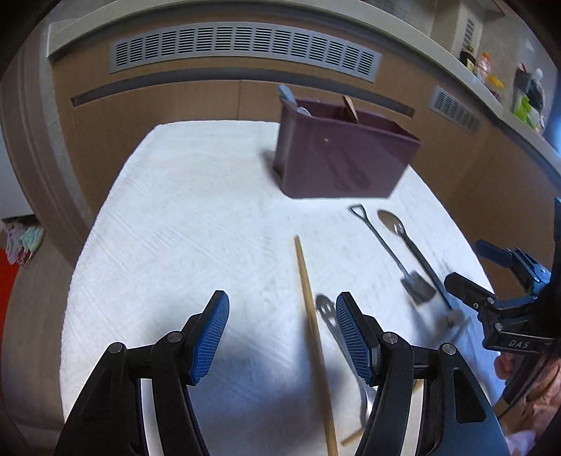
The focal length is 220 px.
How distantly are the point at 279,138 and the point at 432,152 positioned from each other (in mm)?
573

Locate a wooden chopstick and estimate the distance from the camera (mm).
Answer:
(309,302), 175 mm

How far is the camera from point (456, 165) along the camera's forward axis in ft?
1.854

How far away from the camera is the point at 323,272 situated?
0.649 ft

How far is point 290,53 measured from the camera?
1.032 feet

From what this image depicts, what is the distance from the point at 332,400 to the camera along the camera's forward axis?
4.82 inches

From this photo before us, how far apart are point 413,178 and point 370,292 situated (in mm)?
319

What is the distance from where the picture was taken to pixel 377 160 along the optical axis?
0.238m

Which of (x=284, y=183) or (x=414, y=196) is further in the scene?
(x=414, y=196)

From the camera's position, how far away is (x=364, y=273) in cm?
20.4

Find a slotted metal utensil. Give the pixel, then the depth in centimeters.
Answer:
(328,316), 16.9 centimeters

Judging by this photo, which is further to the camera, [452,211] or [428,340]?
[452,211]

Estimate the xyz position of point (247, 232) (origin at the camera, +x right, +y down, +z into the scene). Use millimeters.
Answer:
(-34, -5, 214)

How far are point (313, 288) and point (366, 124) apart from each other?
25.0cm

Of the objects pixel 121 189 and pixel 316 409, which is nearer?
pixel 316 409

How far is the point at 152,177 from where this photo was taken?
0.809ft

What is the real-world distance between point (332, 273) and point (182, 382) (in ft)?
0.546

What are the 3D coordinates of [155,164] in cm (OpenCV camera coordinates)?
(-18.4, -10.7, 26.5)

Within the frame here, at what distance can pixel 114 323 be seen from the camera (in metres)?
0.128
